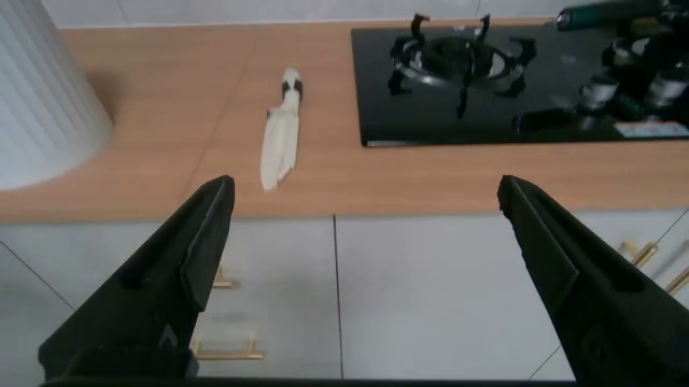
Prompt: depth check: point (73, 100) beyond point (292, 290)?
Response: No.

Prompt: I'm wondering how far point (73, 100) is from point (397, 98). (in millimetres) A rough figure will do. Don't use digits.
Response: Three hundred eighty-eight millimetres.

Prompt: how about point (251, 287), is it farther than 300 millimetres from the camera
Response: Yes.

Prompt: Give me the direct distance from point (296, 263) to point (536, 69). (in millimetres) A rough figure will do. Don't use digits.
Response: Four hundred seventy-one millimetres.

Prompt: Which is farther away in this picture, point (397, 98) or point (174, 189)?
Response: Point (397, 98).

